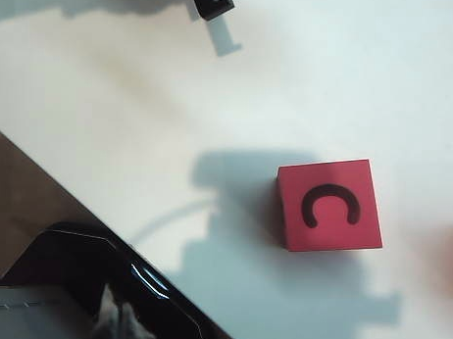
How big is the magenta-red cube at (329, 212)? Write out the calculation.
Actual span: about 5.0 cm
Edge pixels: (325, 162), (333, 249)
Span in the image = sqrt((333 - 325)^2 + (249 - 162)^2) = 87 px
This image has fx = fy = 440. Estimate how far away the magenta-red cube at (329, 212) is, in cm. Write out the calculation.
Depth = focal length * actual span / span in the image = 440 * 5.0 / 87 = 25.3 cm
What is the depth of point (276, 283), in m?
0.31
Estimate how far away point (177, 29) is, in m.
0.36
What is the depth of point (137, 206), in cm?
33.7
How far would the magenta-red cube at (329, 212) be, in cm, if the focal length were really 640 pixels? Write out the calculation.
Depth = focal length * actual span / span in the image = 640 * 5.0 / 87 = 36.8 cm
